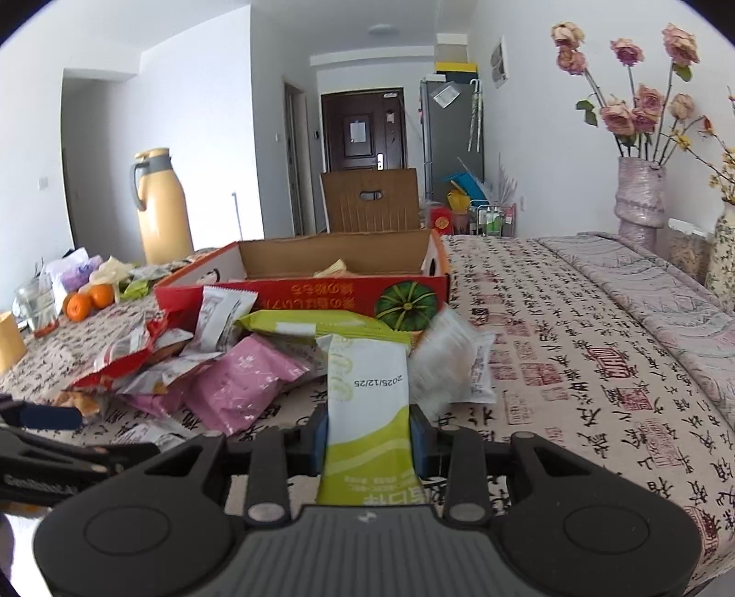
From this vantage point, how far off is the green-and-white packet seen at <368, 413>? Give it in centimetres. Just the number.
13.2

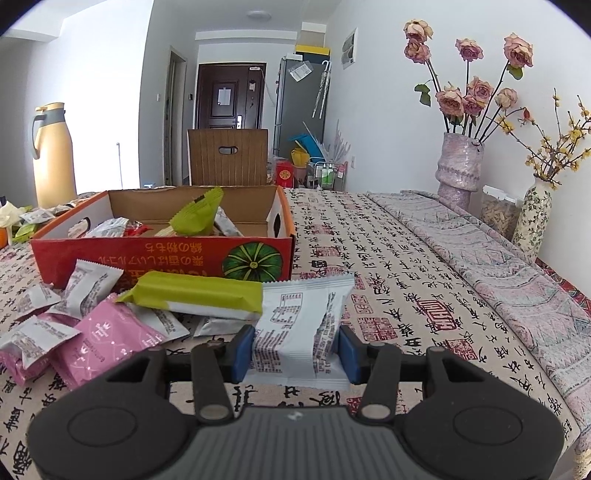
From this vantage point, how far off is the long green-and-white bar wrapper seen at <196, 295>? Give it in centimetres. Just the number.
21.5

